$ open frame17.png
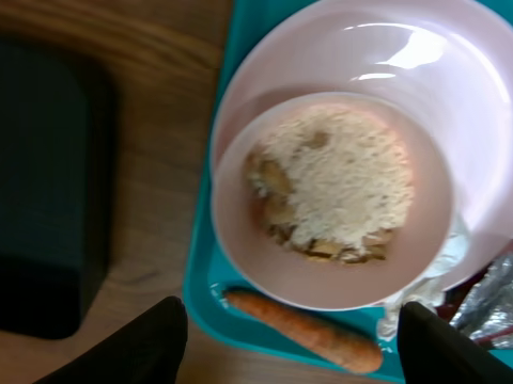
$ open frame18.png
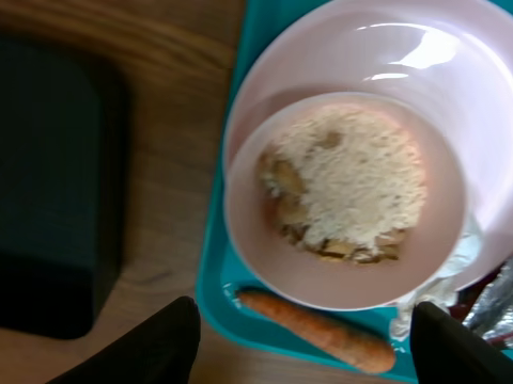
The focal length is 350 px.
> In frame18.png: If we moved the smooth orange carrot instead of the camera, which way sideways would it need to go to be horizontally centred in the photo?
left
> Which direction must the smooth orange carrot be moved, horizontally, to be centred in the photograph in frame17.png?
left
